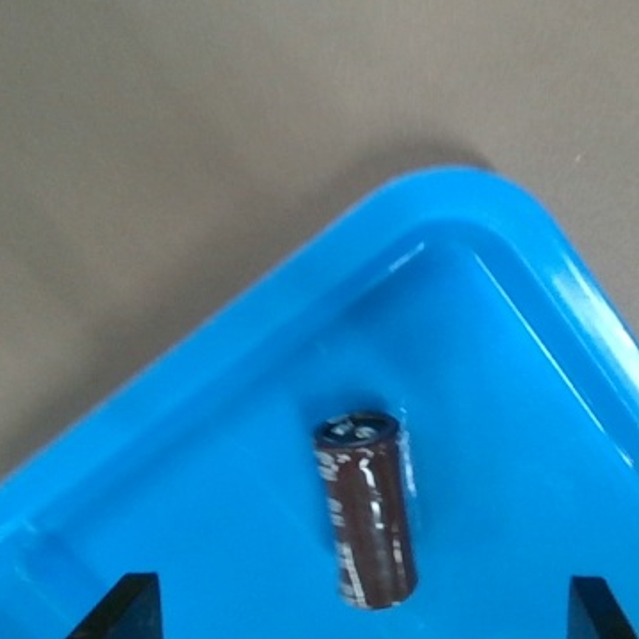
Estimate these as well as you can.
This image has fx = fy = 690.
### Give a pixel on a dark brown capacitor, and its distance along the optical axis in inches.
(365,511), 8.8 inches

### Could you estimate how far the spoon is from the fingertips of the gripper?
Spoon not found

